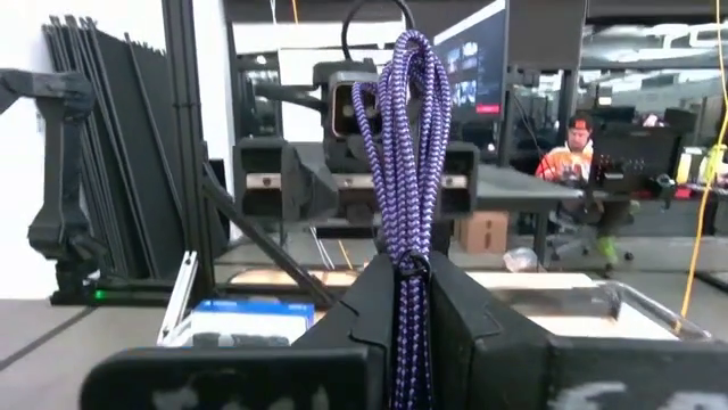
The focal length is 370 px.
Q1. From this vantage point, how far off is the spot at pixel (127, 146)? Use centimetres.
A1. 239.4 cm

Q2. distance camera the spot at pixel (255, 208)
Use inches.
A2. 10.0 in

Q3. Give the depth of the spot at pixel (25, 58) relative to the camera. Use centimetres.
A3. 215.5 cm

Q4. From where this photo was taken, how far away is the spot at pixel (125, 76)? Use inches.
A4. 95.2 in

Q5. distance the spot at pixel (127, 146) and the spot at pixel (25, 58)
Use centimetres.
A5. 69.5 cm

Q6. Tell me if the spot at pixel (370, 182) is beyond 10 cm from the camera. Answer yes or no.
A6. yes

